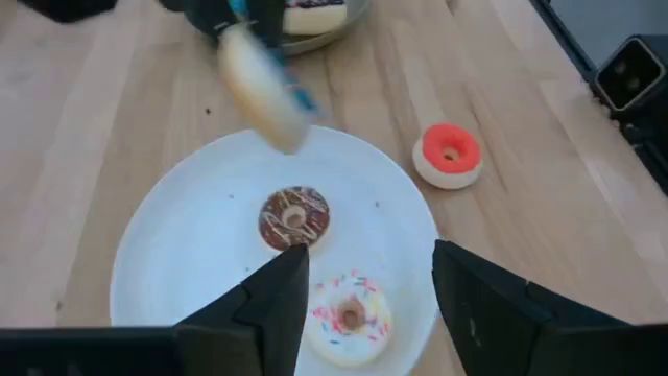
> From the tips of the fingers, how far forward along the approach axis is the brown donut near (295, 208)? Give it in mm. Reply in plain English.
106 millimetres ahead.
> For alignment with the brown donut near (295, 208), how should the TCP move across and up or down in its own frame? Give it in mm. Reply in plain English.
Aligning the claw with the brown donut near (295, 208) in the gripper's own frame takes 37 millimetres left and 30 millimetres down.
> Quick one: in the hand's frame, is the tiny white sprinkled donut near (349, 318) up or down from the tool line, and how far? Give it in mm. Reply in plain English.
You need 74 millimetres down.
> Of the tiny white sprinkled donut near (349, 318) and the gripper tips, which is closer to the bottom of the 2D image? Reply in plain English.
The tiny white sprinkled donut near (349, 318) is nearer the bottom of the 2D image than the gripper tips.
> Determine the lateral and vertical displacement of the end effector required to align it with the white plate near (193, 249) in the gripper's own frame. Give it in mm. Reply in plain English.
Move the gripper 105 millimetres left and 57 millimetres down.
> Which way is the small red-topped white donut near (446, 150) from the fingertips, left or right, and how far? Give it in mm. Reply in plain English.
Around 70 millimetres right.
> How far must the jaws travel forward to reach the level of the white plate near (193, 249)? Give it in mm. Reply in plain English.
That'd be 100 millimetres.
